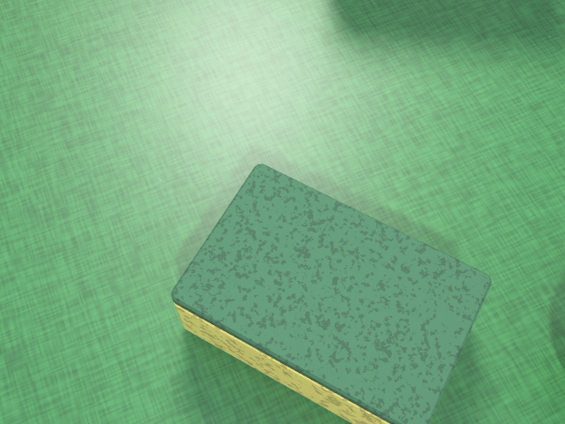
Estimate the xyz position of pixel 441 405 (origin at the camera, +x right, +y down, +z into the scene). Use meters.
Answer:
(0.067, 0.081, 0.282)

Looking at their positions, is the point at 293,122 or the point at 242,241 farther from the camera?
the point at 293,122

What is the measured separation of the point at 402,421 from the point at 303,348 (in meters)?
0.043

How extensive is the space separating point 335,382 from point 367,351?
0.056 feet

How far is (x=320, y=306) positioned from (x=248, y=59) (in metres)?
0.160

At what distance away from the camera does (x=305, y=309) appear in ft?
0.844

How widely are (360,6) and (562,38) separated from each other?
0.368 feet

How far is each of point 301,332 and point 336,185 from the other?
3.81 inches

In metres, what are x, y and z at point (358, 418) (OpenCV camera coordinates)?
(0.030, 0.080, 0.262)

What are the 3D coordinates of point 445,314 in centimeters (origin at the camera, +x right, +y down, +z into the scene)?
(6.2, 3.9, 25.7)

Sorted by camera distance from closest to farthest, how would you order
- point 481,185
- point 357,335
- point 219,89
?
point 357,335 → point 481,185 → point 219,89

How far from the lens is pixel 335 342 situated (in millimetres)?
252

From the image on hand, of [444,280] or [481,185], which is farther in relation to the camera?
[481,185]

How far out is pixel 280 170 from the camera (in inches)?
13.04

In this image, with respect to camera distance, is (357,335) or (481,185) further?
(481,185)

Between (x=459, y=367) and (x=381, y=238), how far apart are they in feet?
0.226

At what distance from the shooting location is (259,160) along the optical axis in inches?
13.12

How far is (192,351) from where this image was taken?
0.290 m

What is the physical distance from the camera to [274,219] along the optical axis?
274 mm

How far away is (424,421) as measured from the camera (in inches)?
9.42

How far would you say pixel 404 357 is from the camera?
0.250 m

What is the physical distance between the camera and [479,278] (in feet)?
0.866

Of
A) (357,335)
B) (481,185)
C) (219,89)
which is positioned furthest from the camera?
(219,89)
